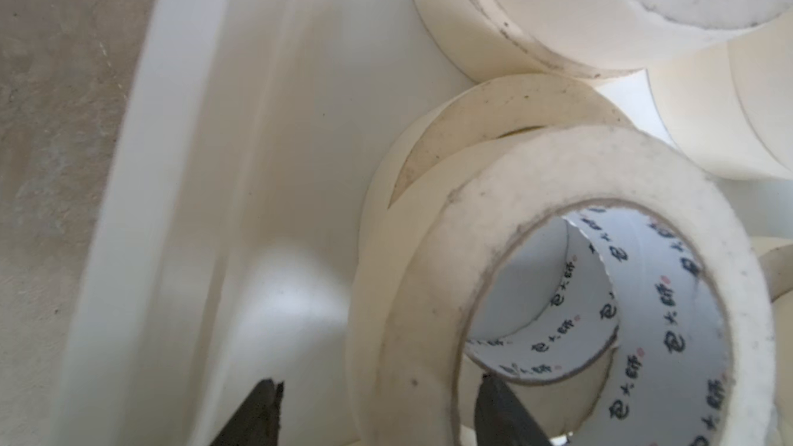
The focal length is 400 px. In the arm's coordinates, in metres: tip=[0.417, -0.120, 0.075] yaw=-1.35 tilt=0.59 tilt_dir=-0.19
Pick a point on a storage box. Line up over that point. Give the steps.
Storage box: pixel (166, 108)
Where the gripper would land: (385, 403)
Offset right in the image: about -0.041 m
Offset up in the image: about 0.057 m
Image right, in the arm's axes = (cos(yaw), sin(yaw)) = (cos(-1.35), sin(-1.35)) = (0.219, -0.976)
Image up, in the arm's axes = (-sin(yaw), cos(yaw)) = (0.976, 0.219)
Move = offset right * image right + offset up * image up = -0.041 * (0.219, -0.976) + 0.057 * (0.976, 0.219) = (0.047, 0.052) m
Goal = tip + move = (0.417, -0.120) + (0.047, 0.052) = (0.464, -0.068) m
Length of the move = sqrt(0.047^2 + 0.052^2) = 0.070 m
Lined up before the move (within 0.02 m)? 0.070 >= 0.02, so no
